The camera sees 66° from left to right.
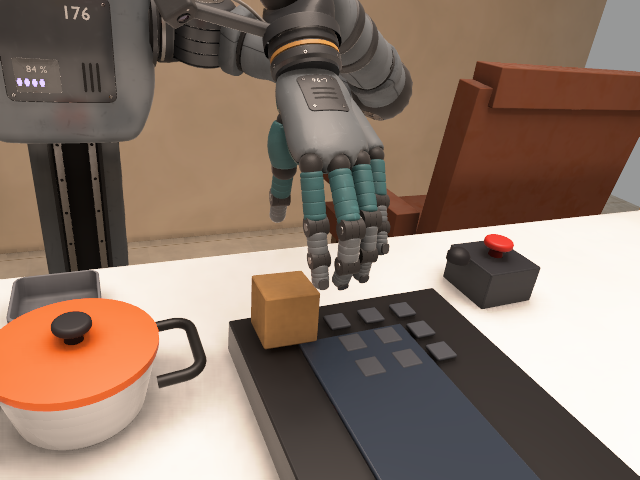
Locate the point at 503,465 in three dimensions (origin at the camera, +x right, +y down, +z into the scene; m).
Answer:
(0.130, 0.160, 0.349)

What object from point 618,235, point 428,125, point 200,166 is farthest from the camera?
point 428,125

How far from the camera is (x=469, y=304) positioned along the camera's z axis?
0.61m

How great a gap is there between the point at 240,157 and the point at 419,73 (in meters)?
0.96

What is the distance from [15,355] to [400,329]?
1.063 feet

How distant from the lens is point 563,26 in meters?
2.61

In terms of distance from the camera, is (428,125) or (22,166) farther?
(428,125)

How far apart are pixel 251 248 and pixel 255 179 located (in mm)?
324

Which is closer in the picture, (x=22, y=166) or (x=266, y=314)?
(x=266, y=314)

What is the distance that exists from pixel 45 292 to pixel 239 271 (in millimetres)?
215

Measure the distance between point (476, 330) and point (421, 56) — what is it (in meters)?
2.12

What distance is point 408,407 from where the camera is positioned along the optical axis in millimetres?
390

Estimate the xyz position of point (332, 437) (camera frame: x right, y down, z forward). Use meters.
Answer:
(0.009, 0.145, 0.362)

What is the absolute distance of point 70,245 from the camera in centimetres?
87.3

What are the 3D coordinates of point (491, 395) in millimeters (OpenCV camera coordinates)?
(146, 132, 419)

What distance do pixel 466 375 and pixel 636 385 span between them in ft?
0.68

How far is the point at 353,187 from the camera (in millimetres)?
358

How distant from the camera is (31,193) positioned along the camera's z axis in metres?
1.94

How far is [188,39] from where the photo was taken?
665mm

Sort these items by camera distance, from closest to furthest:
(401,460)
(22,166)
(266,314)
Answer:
(401,460), (266,314), (22,166)

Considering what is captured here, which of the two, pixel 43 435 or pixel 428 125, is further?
pixel 428 125

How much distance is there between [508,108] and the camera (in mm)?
908

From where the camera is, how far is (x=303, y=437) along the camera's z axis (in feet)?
1.18
